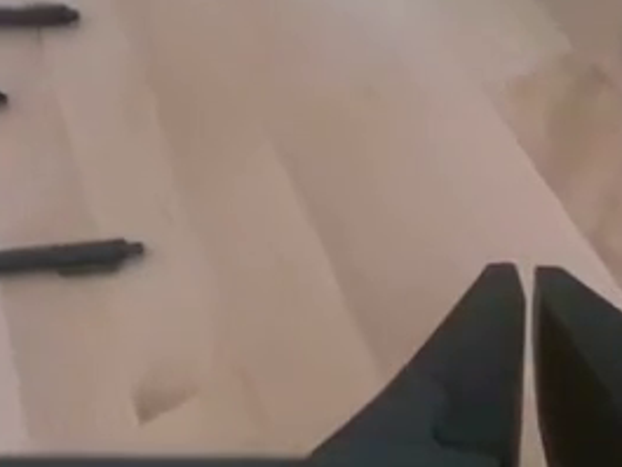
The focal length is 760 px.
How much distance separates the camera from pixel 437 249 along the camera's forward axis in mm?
295

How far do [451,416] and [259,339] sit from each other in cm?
25.0

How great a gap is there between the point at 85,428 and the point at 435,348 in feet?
0.89

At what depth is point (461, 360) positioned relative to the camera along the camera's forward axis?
0.246ft

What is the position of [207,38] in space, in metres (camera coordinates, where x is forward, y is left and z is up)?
(0.402, 0.051, 0.100)

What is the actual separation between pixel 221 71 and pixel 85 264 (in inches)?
4.33

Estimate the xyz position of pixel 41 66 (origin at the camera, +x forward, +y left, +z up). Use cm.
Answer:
(44.3, 14.3, 9.1)

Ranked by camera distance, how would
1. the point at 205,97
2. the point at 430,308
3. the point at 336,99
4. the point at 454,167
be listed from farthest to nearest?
the point at 205,97 → the point at 336,99 → the point at 454,167 → the point at 430,308

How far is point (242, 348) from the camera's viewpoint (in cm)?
31.2

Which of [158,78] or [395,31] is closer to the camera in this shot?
[395,31]

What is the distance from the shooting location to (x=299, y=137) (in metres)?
0.35

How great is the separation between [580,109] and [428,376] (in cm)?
25.4

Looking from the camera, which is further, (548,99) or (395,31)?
(395,31)

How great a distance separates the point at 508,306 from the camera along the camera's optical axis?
8.8 centimetres

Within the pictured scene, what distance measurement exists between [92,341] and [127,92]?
0.433 ft

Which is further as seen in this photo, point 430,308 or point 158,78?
point 158,78

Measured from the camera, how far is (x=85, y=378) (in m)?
0.34

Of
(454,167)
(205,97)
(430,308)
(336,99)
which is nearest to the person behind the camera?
(430,308)

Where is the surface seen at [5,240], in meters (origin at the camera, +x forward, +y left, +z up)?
(0.391, 0.139, -0.002)

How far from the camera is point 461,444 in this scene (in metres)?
0.06

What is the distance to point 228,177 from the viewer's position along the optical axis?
35.4 centimetres

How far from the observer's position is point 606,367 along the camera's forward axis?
0.07 meters

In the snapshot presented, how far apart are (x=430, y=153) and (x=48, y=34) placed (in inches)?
9.85
